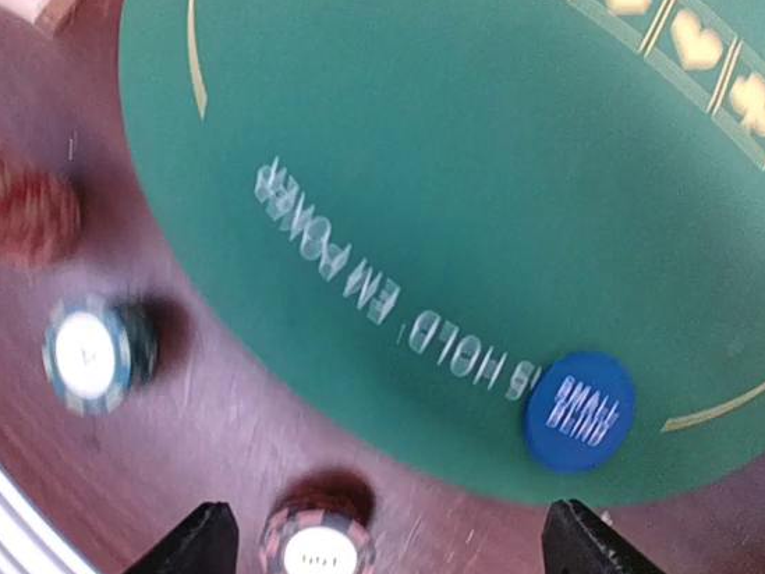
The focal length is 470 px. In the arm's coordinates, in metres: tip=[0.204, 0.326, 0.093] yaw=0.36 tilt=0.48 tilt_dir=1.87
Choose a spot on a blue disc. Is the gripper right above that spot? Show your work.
Blue disc: pixel (578, 410)
Going straight down, the gripper lands at: (384, 439)
Offset right in the picture: about 0.077 m
Offset up in the picture: about 0.008 m
Picture right, in the arm's axes = (cos(yaw), sin(yaw)) = (cos(0.36), sin(0.36)) = (0.936, 0.352)
Picture up, in the arm's axes = (-sin(yaw), cos(yaw)) = (-0.352, 0.936)
Move = offset right * picture right + offset up * picture up = 0.077 * (0.936, 0.352) + 0.008 * (-0.352, 0.936) = (0.069, 0.035) m
Goal = tip + move = (0.204, 0.326) + (0.069, 0.035) = (0.273, 0.361) m
Distance to move = sqrt(0.069^2 + 0.035^2) = 0.077 m
Lined up (within 0.02 m)? 0.077 >= 0.02, so no
